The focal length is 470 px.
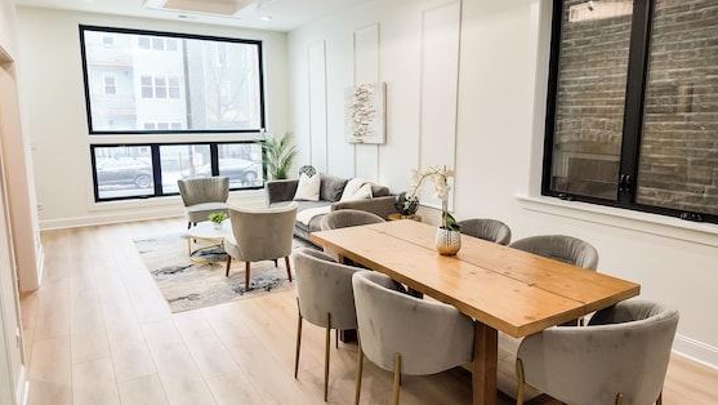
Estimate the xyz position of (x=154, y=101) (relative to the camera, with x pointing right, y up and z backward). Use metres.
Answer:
(-3.15, 1.56, -7.25)

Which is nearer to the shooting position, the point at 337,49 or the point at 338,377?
the point at 338,377

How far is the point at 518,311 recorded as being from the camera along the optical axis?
1.90m

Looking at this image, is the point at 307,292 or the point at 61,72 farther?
the point at 61,72

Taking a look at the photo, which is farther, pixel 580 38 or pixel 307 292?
pixel 580 38

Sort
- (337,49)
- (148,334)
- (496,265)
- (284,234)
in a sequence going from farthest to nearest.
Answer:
(337,49) > (284,234) > (148,334) > (496,265)

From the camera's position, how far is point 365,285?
6.90ft

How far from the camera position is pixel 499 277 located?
2.30 meters

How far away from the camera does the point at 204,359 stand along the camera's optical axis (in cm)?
309

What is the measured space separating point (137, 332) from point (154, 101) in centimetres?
478

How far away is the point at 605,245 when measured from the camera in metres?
3.42

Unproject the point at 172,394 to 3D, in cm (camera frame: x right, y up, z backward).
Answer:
(-106, -108, -271)

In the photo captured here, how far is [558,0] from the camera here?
12.1 ft

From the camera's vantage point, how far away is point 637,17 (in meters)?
3.20

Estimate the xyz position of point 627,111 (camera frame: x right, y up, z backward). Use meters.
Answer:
(1.92, 0.65, -3.32)

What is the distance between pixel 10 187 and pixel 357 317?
143 inches

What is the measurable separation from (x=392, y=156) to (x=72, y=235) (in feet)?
14.3

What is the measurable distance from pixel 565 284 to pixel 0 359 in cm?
264

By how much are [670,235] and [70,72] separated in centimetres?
722

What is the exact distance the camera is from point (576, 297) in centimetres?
206

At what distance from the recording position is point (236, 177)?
317 inches

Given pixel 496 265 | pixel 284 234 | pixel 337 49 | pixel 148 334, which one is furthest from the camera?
pixel 337 49

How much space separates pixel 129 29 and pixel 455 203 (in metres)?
5.47
